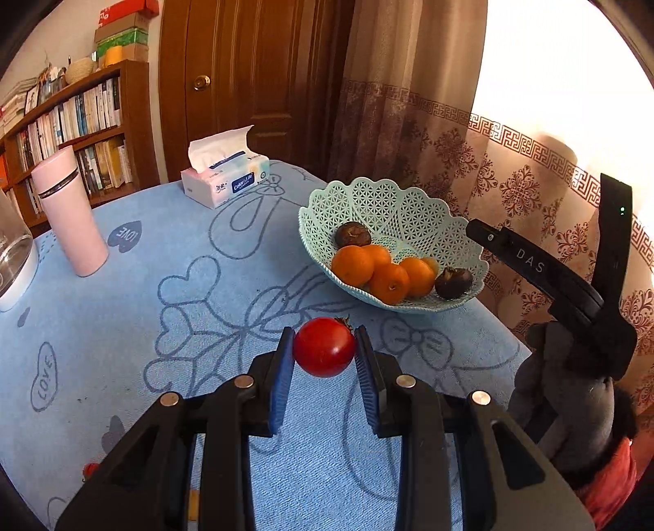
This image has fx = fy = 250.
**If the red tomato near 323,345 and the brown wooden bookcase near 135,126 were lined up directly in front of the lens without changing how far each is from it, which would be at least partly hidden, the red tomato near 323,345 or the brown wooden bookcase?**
the brown wooden bookcase

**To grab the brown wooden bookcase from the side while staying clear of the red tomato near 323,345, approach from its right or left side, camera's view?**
left

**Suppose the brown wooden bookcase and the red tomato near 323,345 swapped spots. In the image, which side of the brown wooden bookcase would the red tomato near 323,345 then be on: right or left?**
left

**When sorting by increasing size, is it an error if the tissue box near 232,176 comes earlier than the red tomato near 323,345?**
yes

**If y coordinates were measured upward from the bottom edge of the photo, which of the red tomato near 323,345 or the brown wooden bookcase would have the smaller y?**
the red tomato

